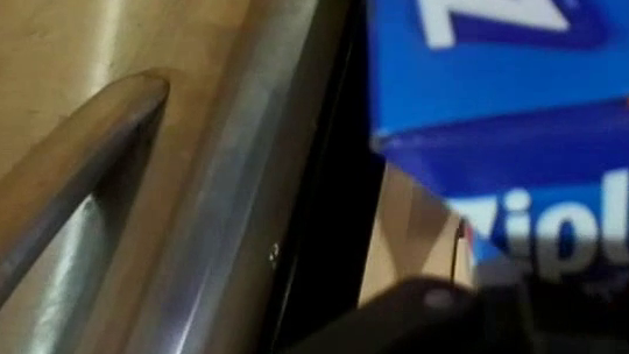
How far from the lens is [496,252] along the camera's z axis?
0.121 metres

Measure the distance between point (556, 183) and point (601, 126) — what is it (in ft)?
0.040

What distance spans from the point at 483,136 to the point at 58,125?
305 mm

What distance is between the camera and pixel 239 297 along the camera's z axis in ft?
1.190

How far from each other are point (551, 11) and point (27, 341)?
10.89 inches

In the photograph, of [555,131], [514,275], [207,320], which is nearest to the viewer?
[555,131]

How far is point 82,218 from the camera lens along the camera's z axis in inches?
13.98

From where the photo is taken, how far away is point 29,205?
12.34 inches

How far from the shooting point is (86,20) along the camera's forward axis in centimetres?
47.5

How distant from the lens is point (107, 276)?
13.40 inches

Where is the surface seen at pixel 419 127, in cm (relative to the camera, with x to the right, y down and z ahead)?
(1.2, -0.5, 9.3)

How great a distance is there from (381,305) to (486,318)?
0.054 feet

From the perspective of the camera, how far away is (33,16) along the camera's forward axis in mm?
494

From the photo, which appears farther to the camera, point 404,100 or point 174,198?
point 174,198

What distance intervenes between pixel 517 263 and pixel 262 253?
266mm

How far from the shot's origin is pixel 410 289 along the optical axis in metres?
0.121

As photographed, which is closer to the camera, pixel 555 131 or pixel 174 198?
pixel 555 131

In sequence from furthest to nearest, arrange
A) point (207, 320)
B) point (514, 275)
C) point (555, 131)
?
1. point (207, 320)
2. point (514, 275)
3. point (555, 131)

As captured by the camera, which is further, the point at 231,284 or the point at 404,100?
the point at 231,284

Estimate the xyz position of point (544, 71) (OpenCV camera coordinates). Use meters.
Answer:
(0.026, -0.012, 0.092)

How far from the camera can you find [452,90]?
93 mm

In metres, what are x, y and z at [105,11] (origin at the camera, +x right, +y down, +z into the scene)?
(-0.112, -0.090, 0.477)

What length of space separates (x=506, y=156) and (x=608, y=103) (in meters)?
0.013
